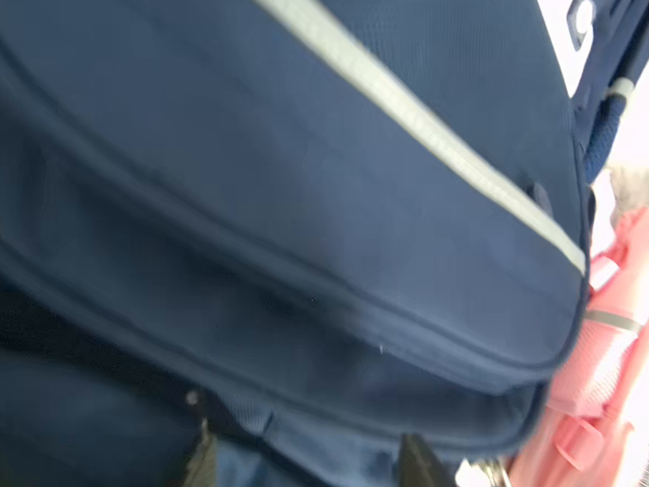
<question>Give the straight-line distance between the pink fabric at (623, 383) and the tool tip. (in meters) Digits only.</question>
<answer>0.344</answer>
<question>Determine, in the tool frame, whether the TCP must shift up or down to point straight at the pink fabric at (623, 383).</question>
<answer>down</answer>
